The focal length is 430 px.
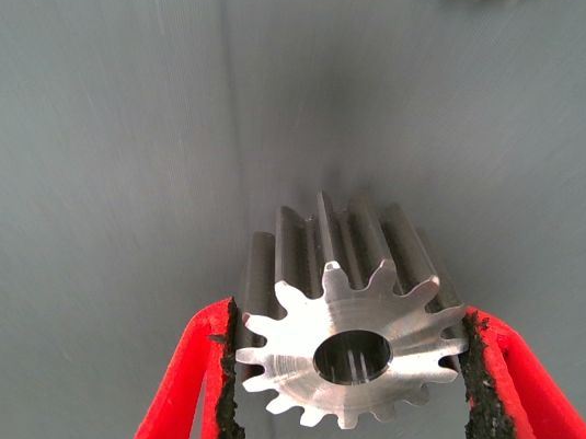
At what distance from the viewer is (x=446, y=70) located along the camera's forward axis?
12.2 centimetres

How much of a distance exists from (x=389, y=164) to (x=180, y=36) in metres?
0.07

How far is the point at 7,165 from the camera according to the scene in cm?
13.4

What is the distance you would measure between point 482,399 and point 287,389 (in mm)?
38

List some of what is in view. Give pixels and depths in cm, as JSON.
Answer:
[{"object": "gear", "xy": [347, 327], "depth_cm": 8.2}]

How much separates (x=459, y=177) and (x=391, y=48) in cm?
4.5

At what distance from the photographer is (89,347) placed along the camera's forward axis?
0.527 ft

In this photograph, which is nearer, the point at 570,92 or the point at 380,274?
the point at 380,274

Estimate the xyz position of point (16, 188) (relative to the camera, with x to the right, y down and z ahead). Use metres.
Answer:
(-0.088, -0.010, 0.137)

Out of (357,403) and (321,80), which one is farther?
(321,80)

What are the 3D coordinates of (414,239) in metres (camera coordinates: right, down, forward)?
(0.026, 0.004, 0.089)

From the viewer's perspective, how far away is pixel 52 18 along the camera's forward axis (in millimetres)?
118

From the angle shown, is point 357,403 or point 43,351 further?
point 43,351

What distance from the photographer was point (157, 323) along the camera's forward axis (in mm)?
156

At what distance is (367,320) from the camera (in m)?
0.08

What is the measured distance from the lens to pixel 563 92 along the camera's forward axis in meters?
0.12

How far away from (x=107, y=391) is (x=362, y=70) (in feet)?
0.49

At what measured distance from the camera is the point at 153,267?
14.7 cm
